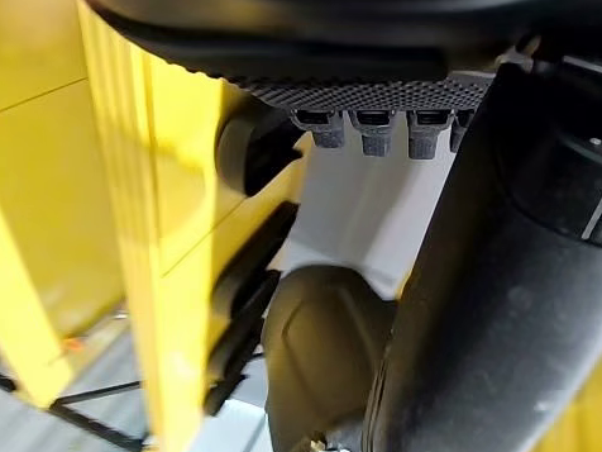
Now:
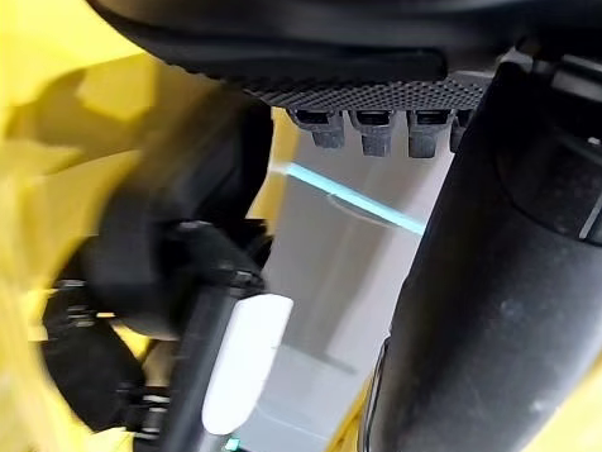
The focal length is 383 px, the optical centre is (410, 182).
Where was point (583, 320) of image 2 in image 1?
on the gripper
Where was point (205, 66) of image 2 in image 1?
on the gripper
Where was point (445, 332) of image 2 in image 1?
on the gripper
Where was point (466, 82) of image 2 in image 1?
on the gripper
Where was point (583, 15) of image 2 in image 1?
on the gripper
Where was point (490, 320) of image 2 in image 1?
on the gripper
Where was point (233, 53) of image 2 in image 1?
on the gripper
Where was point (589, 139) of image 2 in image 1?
on the gripper
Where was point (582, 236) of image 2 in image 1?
on the gripper
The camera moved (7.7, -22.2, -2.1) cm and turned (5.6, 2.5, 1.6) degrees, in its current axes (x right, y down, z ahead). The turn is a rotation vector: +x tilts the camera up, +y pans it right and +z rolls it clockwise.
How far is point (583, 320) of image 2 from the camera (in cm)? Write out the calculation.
Match in image 1: it moves with the camera, so can't triangulate
Depth by eye ~ 6.9 cm
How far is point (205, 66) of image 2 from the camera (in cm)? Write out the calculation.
Match in image 1: it moves with the camera, so can't triangulate
Depth by eye ~ 6.6 cm
